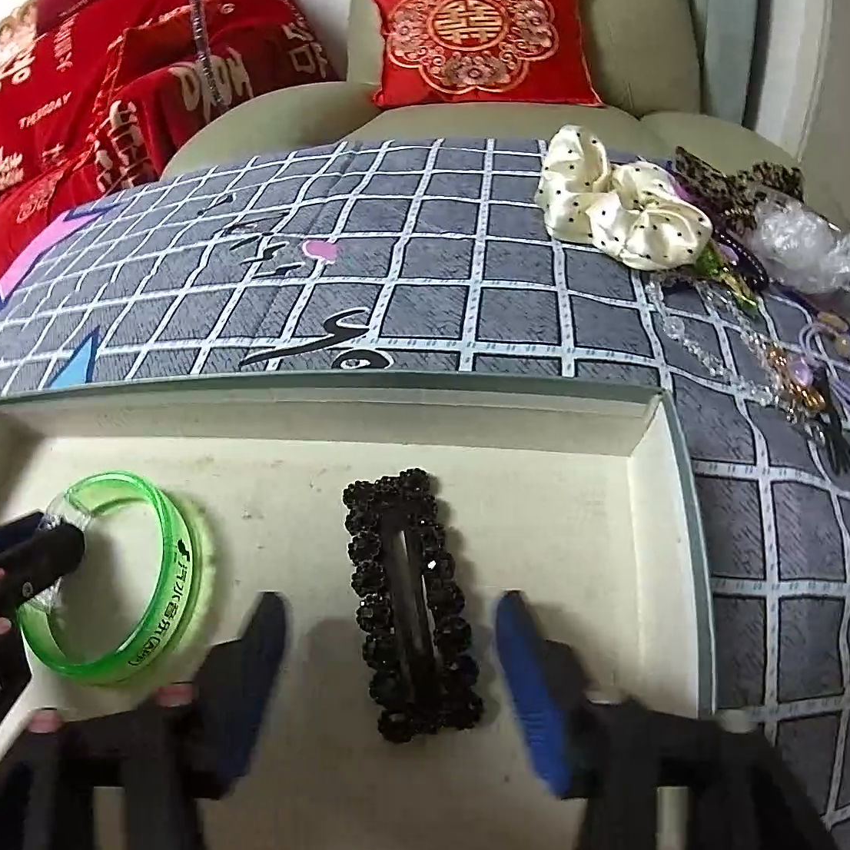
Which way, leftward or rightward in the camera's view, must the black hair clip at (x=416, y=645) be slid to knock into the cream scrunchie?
rightward
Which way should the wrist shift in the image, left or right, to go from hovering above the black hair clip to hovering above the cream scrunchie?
right
